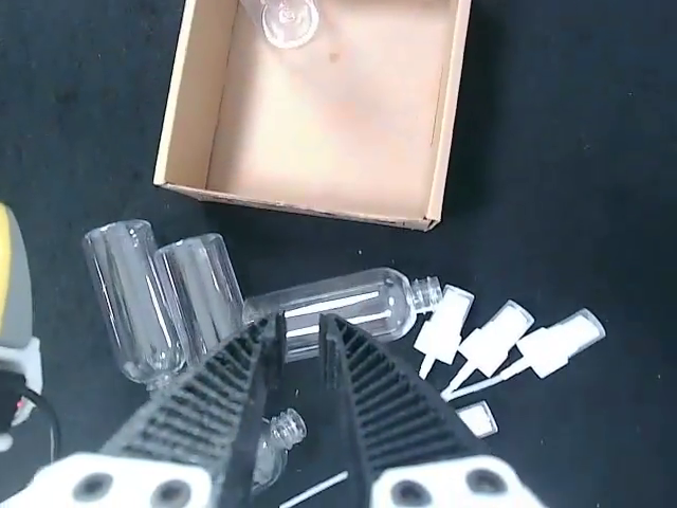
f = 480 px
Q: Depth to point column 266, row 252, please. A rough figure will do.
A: 30cm
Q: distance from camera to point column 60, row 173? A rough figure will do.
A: 34cm
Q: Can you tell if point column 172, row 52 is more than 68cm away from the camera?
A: No
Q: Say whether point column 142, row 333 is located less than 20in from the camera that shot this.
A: Yes
